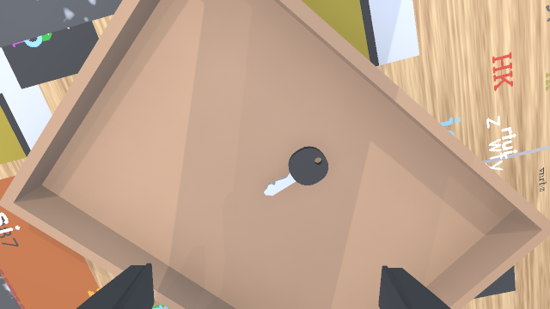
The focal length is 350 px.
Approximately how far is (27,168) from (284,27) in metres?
0.141

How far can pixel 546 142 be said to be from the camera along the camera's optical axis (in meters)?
0.191

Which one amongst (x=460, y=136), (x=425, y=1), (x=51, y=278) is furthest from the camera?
(x=51, y=278)

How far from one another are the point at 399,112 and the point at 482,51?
49 millimetres

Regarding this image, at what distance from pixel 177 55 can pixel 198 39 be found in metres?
0.013

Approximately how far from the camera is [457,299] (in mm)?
194

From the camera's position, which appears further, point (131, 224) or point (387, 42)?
point (131, 224)

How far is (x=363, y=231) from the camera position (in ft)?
0.675

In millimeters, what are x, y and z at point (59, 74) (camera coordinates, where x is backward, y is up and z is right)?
(-181, 41, -110)

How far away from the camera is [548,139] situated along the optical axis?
0.190 meters

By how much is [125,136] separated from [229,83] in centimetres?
6.3

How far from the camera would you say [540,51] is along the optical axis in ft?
0.578

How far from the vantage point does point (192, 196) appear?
200mm

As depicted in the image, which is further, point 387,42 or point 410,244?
point 410,244

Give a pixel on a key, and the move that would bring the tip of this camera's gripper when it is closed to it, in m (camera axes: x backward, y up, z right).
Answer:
(302,170), offset (-0.085, 0.030, 0.017)

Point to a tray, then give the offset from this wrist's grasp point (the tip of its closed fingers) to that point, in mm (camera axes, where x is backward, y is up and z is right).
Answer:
(232, 128), offset (-81, 53, -20)

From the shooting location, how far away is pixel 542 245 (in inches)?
8.32

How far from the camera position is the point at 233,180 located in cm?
19.6

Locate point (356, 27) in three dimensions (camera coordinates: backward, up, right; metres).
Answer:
(-0.173, 0.062, 0.040)
